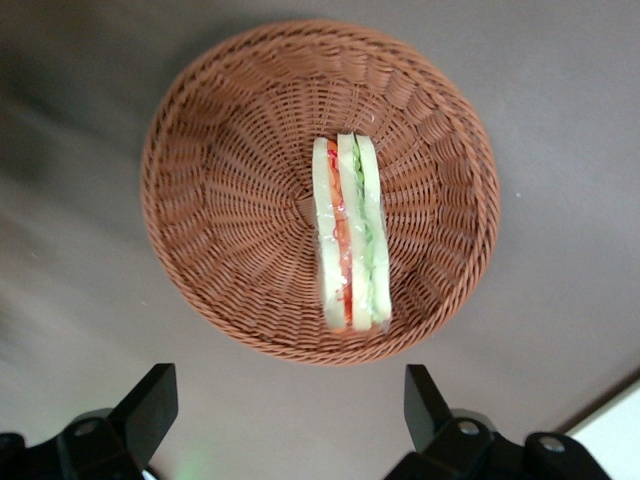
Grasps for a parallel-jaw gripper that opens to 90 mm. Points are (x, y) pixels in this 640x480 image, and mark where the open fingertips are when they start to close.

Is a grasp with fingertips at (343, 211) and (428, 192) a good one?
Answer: No

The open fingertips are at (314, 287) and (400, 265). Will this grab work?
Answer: Yes

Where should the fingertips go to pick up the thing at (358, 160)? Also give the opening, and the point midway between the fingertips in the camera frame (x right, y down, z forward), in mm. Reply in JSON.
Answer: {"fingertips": [[314, 283], [400, 268]], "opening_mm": 64, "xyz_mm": [24, 22, 276]}

